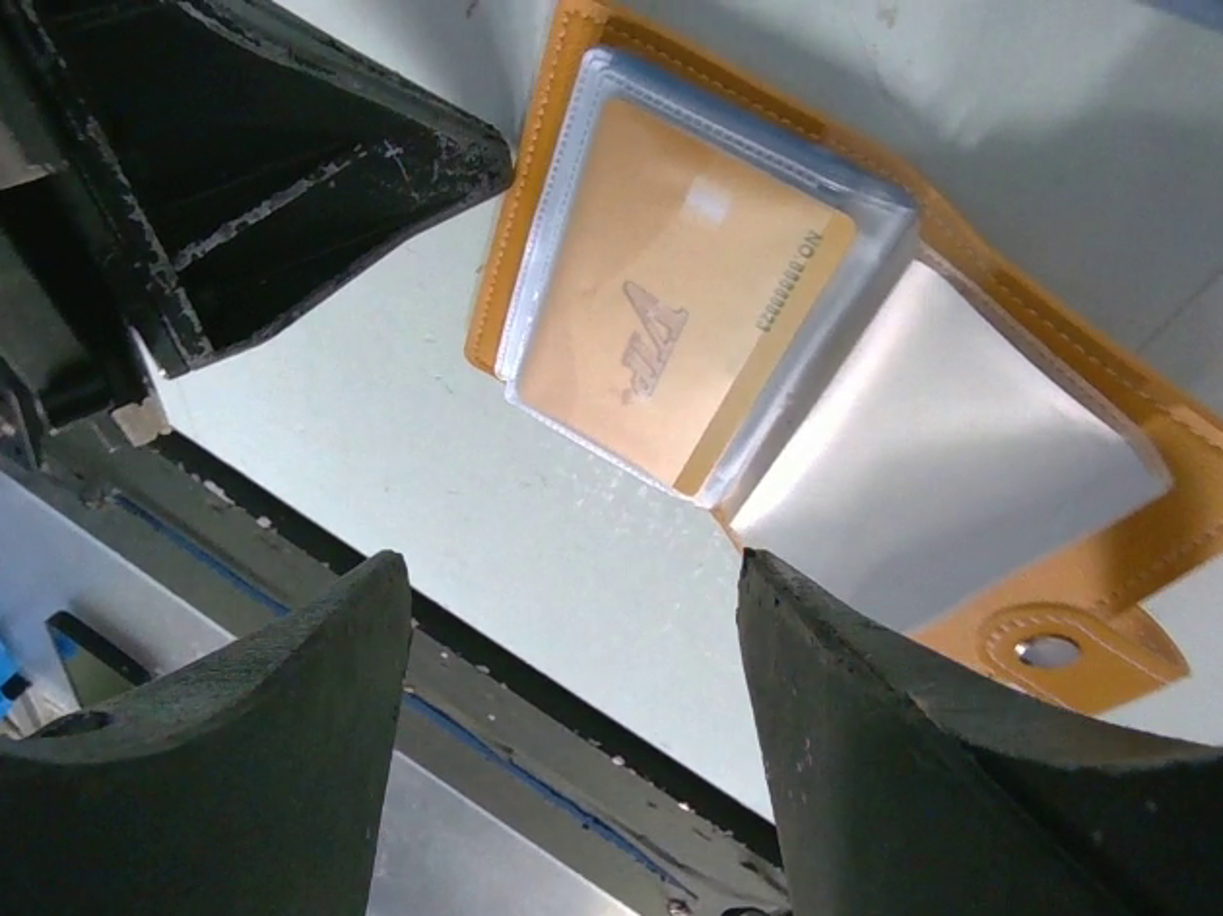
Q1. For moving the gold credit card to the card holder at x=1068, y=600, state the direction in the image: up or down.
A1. down

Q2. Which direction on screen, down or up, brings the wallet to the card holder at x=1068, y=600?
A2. down

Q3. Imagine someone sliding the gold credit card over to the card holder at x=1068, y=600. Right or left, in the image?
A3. right

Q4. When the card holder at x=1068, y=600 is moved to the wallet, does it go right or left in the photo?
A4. left

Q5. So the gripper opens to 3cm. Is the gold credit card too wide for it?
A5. Yes.

